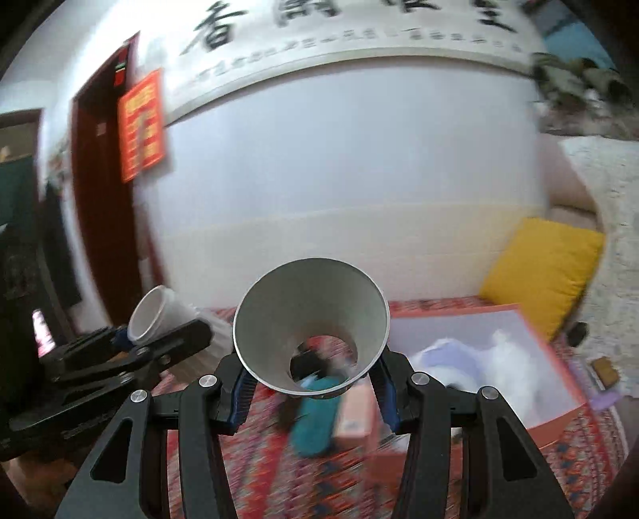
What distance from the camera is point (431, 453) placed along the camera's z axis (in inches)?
1.78

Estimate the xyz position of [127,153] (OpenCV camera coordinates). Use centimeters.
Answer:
(-98.4, -61.9, 89.6)

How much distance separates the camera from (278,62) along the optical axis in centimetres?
67.7

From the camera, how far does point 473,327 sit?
47.8 centimetres

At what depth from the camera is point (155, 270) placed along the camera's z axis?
1.07 m

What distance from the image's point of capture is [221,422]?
6.2 cm

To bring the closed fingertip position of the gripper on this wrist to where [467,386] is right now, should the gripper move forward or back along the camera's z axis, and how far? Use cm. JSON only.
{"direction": "forward", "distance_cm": 19.9}

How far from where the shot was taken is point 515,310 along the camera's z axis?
1.429 ft

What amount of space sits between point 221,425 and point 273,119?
0.93m

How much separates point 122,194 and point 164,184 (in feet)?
1.81

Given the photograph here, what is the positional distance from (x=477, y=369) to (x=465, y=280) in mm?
543

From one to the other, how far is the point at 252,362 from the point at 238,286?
989 millimetres

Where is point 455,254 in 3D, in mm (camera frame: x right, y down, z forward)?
(503, -61, 787)

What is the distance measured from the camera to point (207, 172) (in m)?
0.89

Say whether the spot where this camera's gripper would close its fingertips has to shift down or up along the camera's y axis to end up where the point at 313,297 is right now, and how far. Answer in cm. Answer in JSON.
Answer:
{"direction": "up", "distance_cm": 2.3}

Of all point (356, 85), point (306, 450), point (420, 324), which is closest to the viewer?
point (306, 450)

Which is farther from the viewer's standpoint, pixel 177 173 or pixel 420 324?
pixel 177 173

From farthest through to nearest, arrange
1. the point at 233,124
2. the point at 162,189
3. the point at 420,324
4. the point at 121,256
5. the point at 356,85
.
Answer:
the point at 121,256
the point at 162,189
the point at 233,124
the point at 356,85
the point at 420,324

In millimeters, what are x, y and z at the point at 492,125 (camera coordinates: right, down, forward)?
(638, -525, 597)

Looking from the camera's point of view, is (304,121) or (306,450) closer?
(306,450)

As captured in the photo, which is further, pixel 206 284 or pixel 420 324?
pixel 206 284

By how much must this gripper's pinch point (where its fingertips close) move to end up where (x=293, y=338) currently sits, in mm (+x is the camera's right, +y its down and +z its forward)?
(-14, 2, 9)

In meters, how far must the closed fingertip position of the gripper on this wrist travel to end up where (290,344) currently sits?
0.02

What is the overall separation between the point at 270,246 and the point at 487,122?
3.152ft

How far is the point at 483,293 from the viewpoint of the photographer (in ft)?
2.49

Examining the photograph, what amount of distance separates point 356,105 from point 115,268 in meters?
1.84

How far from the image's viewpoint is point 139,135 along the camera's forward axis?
855 mm
